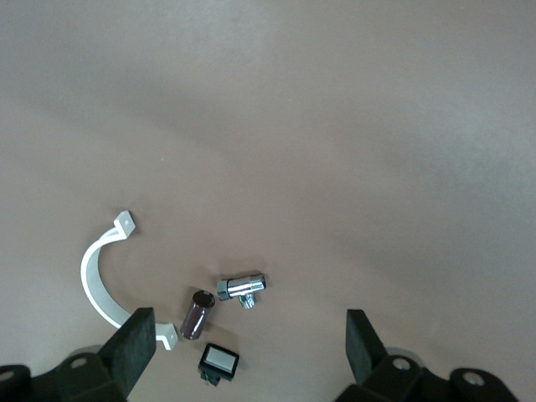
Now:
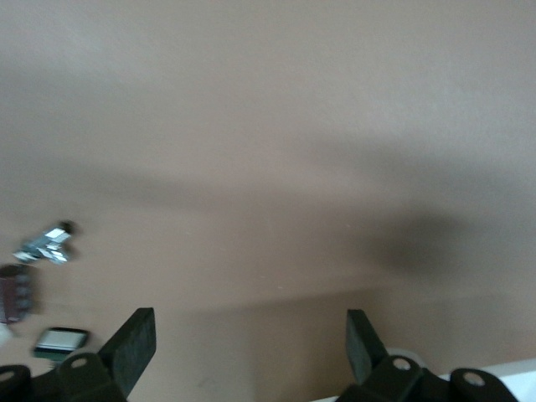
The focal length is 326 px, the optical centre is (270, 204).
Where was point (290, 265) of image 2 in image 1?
[434, 360]
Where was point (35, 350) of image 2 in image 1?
[200, 363]
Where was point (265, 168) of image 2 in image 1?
[453, 283]
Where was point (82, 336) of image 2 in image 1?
[234, 359]
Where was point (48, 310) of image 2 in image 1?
[215, 330]
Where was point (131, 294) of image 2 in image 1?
[288, 340]
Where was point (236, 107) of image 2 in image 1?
[454, 231]
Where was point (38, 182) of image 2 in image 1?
[253, 238]
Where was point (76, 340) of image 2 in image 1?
[231, 362]
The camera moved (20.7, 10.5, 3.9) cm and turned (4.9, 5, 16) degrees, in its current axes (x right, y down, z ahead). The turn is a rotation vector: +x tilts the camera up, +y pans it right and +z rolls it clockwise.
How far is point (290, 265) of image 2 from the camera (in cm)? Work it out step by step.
In image 1: (434, 360)
Lens distortion: small
Corrected for the turn = (434, 360) rotated by (-4.9, -5, -16) degrees = (445, 339)
Disparity in x = 445 - 290 = 155 px
Pixels from centre = 445 - 270 = 175 px
Depth = (focal length * move right - pixels from centre * move ahead) / disparity = (326 * 20.7 - 175 * 3.9) / 155 = (6748.2 - 682.5) / 155 = 6065.7 / 155 = 39.1 cm
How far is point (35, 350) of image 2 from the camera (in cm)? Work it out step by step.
In image 1: (200, 363)
Lens distortion: small
Corrected for the turn = (200, 363) rotated by (-4.9, -5, -16) degrees = (220, 420)
Disparity in x = 220 - 35 = 185 px
Pixels from centre = 220 - 270 = -50 px
Depth = (focal length * move right - pixels from centre * move ahead) / disparity = (326 * 20.7 - (-50) * 3.9) / 185 = (6748.2 - (-195)) / 185 = 6943.2 / 185 = 37.5 cm
